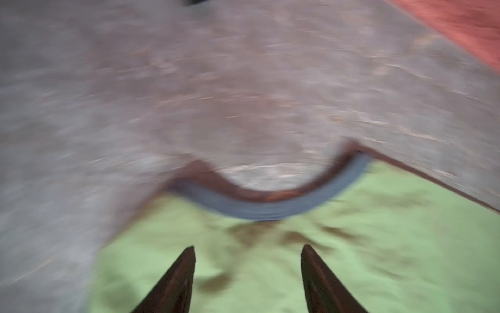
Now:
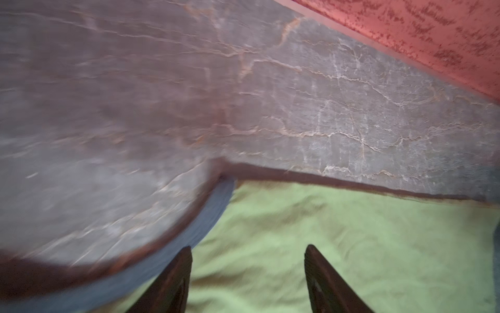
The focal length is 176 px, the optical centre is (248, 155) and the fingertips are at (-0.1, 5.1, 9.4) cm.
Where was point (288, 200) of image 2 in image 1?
[405, 187]
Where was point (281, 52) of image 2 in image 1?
[411, 62]
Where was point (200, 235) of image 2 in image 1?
[335, 192]
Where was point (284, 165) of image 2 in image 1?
[400, 158]
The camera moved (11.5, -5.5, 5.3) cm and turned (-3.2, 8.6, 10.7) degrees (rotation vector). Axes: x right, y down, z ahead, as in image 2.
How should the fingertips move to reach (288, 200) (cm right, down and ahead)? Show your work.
Same point in image 1: (405, 187)
Lens distortion: small
Without the rotation = (405, 187) rotated by (3.2, -8.6, -10.7) degrees = (364, 150)
Disparity in x = 364 − 288 = 76 px
Pixels from centre = 364 − 248 = 116 px
Depth = (focal length × move right − pixels from centre × move ahead) ÷ disparity = (176 × 11.5 − 116 × 5.3) ÷ 76 = (2024 − 614.8) ÷ 76 = 1409.2 ÷ 76 = 18.5 cm
Right of the camera ≈ 4.2 cm
Down from the camera ≈ 4.4 cm
From the fingertips = (right, down, depth) − fingertips = (4.2, 4.4, 18.5) − (-0.1, 5.1, 9.4) = (4.3, -0.7, 9.1) cm
Between the fingers? no
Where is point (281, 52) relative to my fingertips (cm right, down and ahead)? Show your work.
Same point in image 1: (411, 62)
Lens distortion: small
Without the rotation = (411, 62) rotated by (3.2, -8.6, -10.7) degrees = (354, 36)
Disparity in x = 354 − 281 = 73 px
Pixels from centre = 354 − 248 = 106 px
Depth = (focal length × move right − pixels from centre × move ahead) ÷ disparity = (176 × 11.5 − 106 × 5.3) ÷ 73 = (2024 − 561.8) ÷ 73 = 1462.2 ÷ 73 = 20.0 cm
Right of the camera ≈ 3.8 cm
Down from the camera ≈ -10.9 cm
From the fingertips = (right, down, depth) − fingertips = (3.8, -10.9, 20.0) − (-0.1, 5.1, 9.4) = (3.9, -16.0, 10.6) cm
Between the fingers? no
